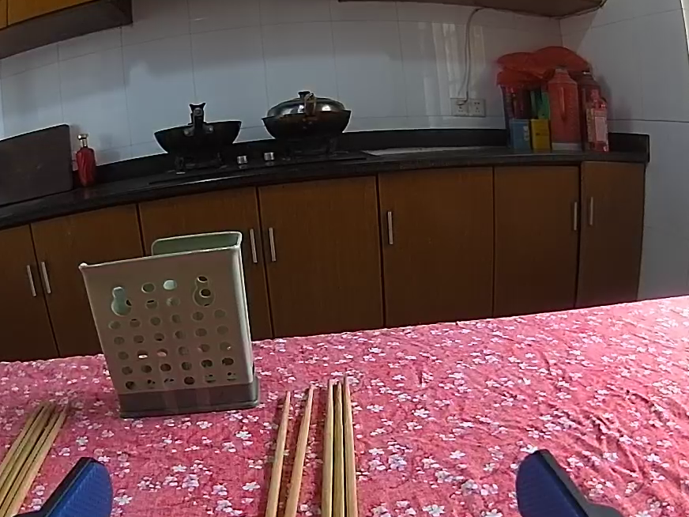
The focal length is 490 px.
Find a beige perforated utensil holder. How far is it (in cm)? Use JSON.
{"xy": [168, 314], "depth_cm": 39.1}
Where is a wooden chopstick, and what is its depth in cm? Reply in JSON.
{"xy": [278, 453], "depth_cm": 35.0}
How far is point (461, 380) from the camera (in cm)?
44.6
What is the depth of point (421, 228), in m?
1.600
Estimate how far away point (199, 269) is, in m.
0.378
